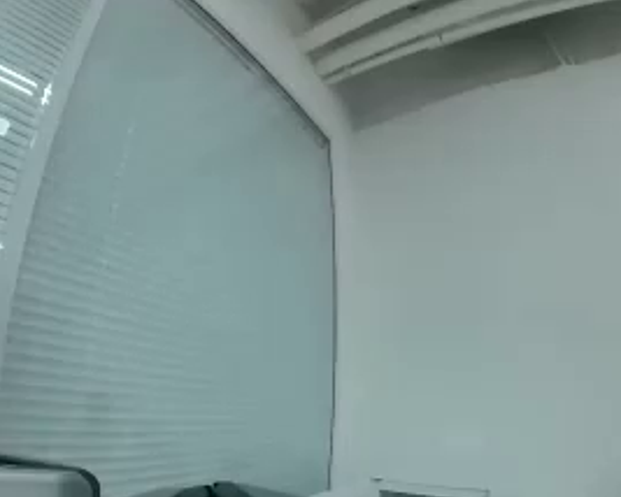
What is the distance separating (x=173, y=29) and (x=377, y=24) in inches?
44.99

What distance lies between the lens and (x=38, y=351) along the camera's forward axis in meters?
0.46

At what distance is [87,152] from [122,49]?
33.0cm

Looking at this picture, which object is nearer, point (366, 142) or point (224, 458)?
point (224, 458)

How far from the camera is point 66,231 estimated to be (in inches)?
22.08

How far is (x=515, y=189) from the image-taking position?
1.55 m

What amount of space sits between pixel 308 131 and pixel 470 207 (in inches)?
31.27

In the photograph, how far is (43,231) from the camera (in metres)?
0.52

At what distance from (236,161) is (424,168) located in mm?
1091

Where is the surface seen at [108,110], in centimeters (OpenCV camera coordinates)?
(-43.2, -33.1, 69.9)

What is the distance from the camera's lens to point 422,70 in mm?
2015

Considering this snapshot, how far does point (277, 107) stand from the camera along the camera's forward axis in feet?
4.47

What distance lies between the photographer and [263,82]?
1.32m

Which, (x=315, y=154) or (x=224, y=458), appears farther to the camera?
(x=315, y=154)

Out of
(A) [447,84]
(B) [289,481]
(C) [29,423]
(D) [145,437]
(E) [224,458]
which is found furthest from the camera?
(A) [447,84]

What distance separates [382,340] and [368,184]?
0.82 m

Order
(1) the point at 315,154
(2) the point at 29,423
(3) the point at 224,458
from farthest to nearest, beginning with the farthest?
(1) the point at 315,154
(3) the point at 224,458
(2) the point at 29,423

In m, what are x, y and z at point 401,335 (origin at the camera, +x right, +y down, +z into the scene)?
(0.414, 0.376, 1.564)

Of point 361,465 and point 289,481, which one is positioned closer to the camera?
point 289,481

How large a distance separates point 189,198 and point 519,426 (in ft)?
4.62

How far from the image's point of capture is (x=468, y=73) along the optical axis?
186.8 centimetres

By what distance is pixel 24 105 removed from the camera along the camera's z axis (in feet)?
1.72

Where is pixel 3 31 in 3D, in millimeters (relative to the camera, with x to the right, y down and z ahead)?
(-566, -479, 501)
